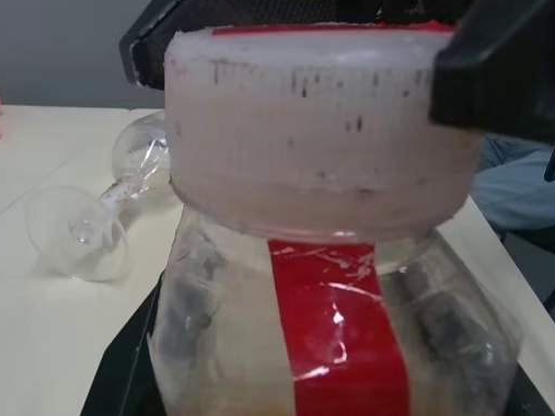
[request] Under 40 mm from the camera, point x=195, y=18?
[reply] Nope
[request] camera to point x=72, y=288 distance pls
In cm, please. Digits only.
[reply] 27.0
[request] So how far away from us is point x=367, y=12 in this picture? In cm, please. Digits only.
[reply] 9.6
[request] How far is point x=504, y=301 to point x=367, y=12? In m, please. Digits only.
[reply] 0.254
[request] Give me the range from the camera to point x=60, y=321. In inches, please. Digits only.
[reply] 9.6
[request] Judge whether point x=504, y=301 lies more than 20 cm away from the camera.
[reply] Yep
